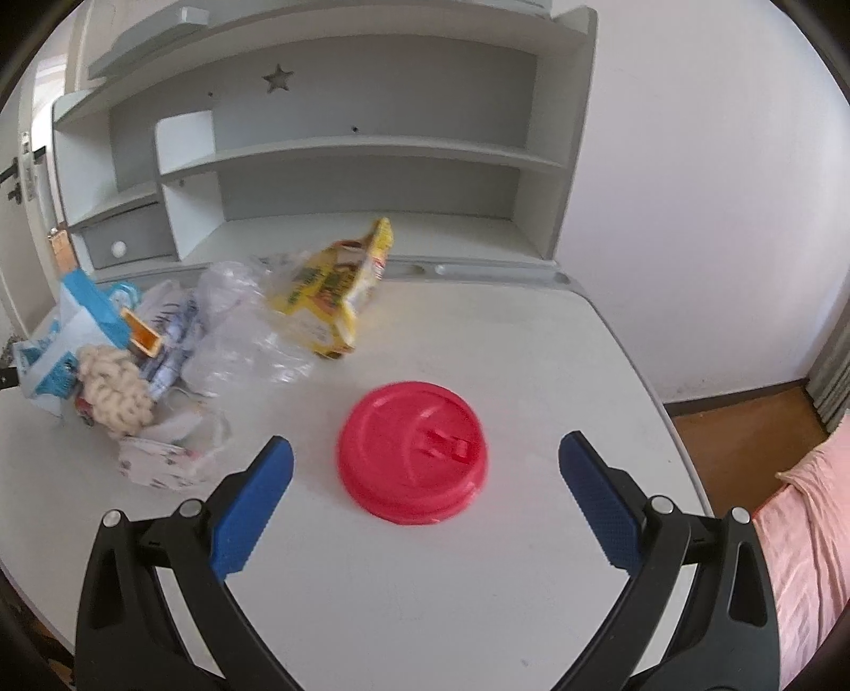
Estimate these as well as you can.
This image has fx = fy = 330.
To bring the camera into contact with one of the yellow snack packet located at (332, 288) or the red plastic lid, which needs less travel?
the red plastic lid
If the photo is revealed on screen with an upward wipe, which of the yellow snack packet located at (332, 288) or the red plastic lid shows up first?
the red plastic lid
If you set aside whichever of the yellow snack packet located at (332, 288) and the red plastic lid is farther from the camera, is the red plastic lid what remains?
yes
